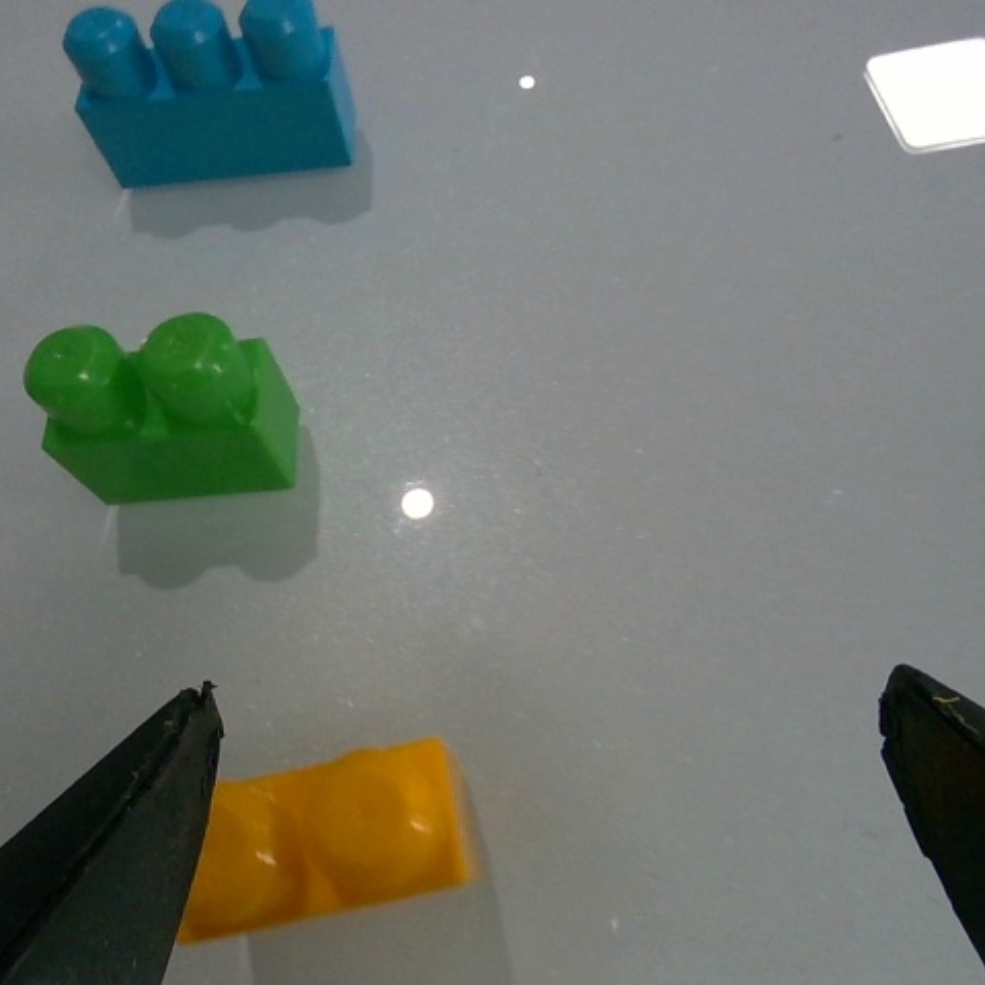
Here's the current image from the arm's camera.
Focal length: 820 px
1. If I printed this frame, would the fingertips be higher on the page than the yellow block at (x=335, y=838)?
yes
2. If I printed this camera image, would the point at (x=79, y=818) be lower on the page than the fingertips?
yes
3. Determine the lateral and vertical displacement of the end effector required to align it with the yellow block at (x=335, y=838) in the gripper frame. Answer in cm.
3.2 centimetres left and 7.1 centimetres down
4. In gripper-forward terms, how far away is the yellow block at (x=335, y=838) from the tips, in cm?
3.1 centimetres
